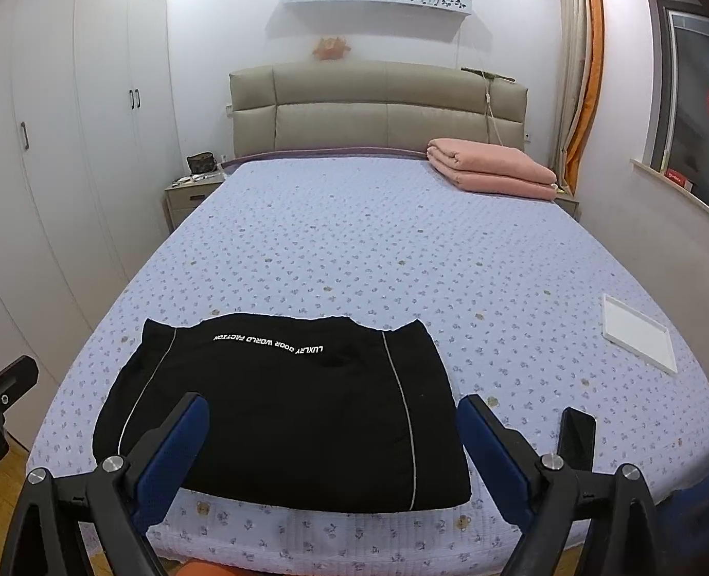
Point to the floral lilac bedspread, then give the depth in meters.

(x=388, y=252), 0.86 meters

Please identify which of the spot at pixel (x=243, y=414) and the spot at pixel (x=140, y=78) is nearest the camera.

spot at pixel (x=243, y=414)

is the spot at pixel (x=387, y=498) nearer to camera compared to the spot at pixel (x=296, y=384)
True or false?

true

